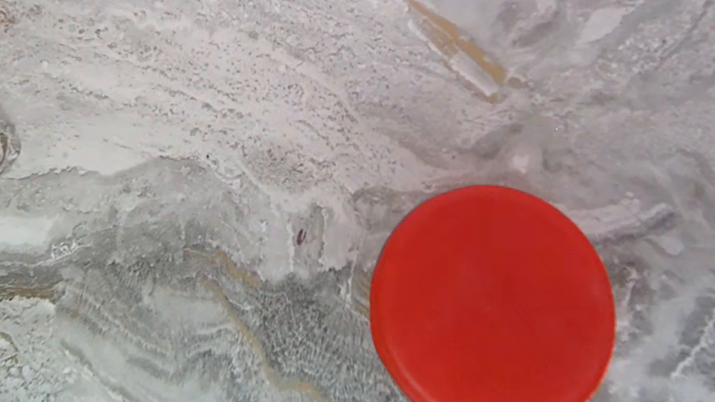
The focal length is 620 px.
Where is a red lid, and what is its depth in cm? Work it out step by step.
Pixel: (487, 295)
Edge pixels: (371, 312), (614, 312)
Apparent size = 614 - 371 = 243 px
Physical size ~ 6.5 cm
Distance = focal length * physical size / apparent size = 620 * 6.5 / 243 = 16.6 cm
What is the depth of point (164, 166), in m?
0.244
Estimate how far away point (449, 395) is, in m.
0.171
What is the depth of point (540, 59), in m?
0.218
